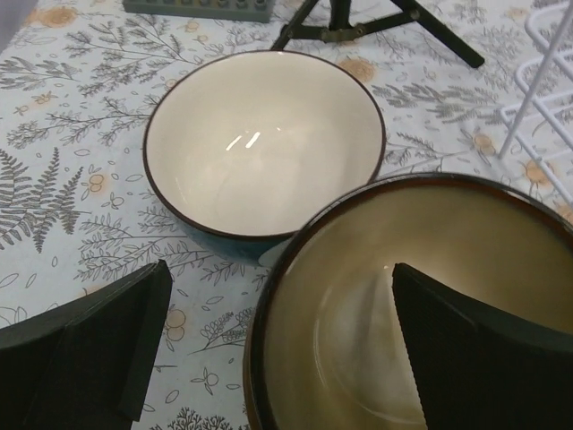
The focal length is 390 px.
Question: Find the depth of the point at (354, 211). In metres, please.
Answer: 0.129 m from the camera.

Question: Between the point at (338, 90) and the dark brown bowl at (493, 251), what's closest to the camera?
Answer: The closer one is the dark brown bowl at (493, 251).

Question: Distance of the point at (335, 141) from the lens, in metres?
Answer: The camera is 0.206 m from the point at (335, 141).

